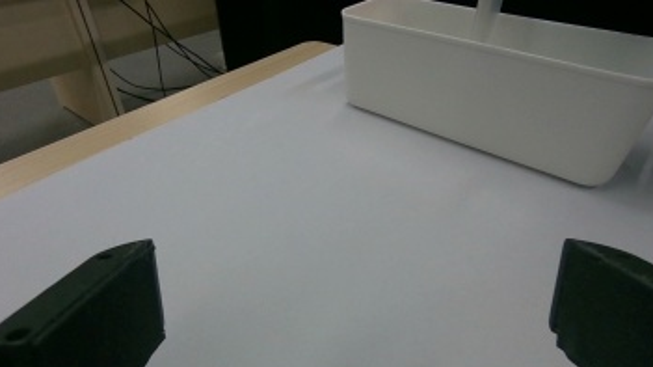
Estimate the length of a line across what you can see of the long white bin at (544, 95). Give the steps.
Real size: about 25.8 cm
Opposite edges: (345, 66), (650, 116)
Size in pixels = sqrt((650 - 345)^2 + (116 - 66)^2) = 309 px
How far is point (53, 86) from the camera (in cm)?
192.9
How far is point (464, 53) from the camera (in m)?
0.329
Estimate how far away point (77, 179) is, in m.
0.344
